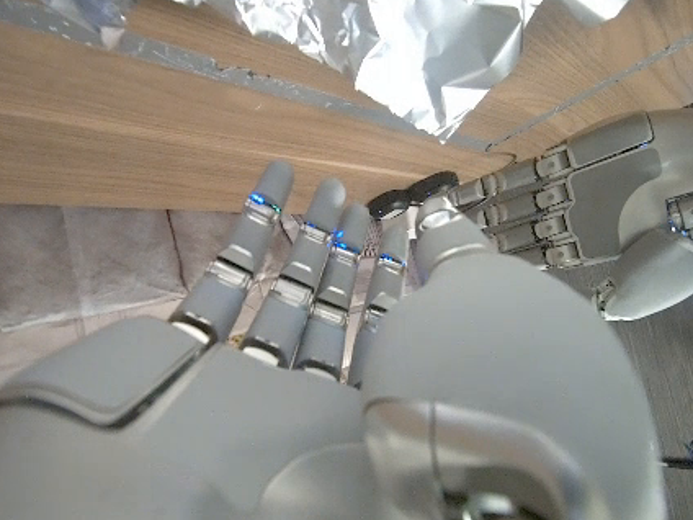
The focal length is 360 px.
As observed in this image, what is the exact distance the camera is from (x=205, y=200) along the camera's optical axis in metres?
0.479

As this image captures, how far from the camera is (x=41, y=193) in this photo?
1.226 feet

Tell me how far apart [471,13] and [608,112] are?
1.464 ft

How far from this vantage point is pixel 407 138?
43.4 centimetres

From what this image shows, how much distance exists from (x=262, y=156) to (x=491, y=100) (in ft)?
0.810

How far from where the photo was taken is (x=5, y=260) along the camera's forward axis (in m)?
0.369

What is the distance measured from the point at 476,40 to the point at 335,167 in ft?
1.021

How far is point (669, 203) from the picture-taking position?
0.237 m

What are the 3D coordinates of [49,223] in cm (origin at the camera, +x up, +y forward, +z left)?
(3.7, 40.1, 33.0)

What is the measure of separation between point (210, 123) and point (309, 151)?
0.118 metres

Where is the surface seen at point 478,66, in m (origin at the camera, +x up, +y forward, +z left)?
(0.084, 0.178, -0.062)

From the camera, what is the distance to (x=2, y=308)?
1.171 feet

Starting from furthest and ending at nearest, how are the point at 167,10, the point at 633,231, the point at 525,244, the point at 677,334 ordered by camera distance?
the point at 677,334 > the point at 525,244 > the point at 633,231 > the point at 167,10

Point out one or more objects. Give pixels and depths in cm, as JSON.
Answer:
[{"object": "foil", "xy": [442, 38], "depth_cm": 16.9}]

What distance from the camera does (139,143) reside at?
326 mm

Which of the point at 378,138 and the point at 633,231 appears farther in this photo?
the point at 378,138

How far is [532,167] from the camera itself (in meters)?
0.281

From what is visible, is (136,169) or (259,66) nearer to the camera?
(259,66)
